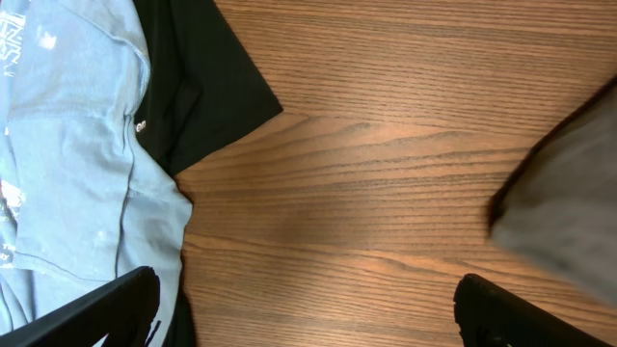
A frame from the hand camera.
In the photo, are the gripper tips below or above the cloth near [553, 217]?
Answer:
below
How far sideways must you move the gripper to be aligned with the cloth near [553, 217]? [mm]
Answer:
219 to the right
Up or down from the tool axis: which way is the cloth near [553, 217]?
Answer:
down
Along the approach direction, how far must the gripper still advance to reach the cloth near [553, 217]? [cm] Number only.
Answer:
16.2
